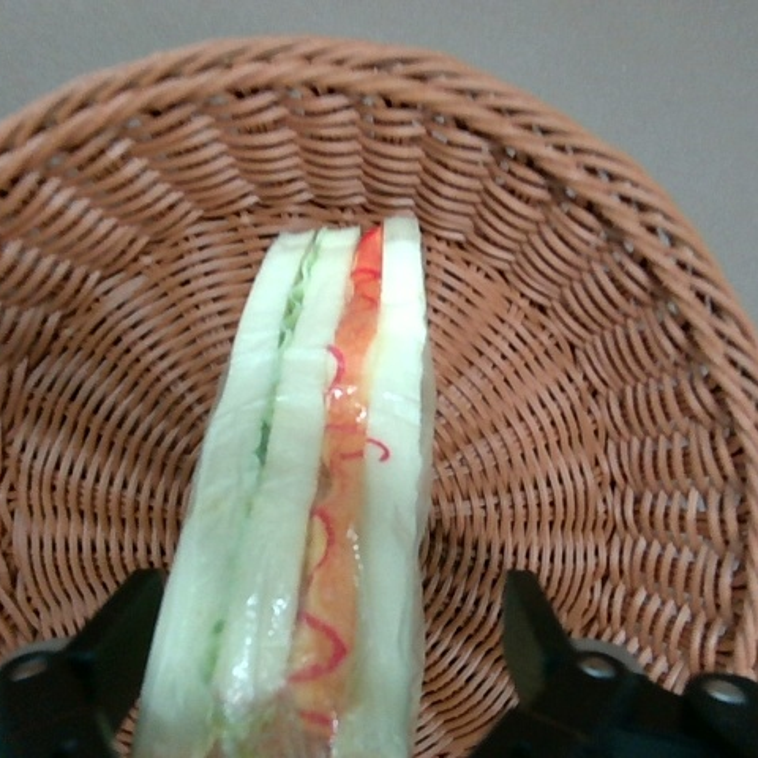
The sandwich at pixel [327, 649] sits 56 millimeters from the gripper's fingertips.
For alignment with the basket at pixel [619, 395], the direction of travel is right.
On the wrist cam picture, the basket at pixel [619, 395] is away from where the fingers aim, vertically, by 41 millimeters up.
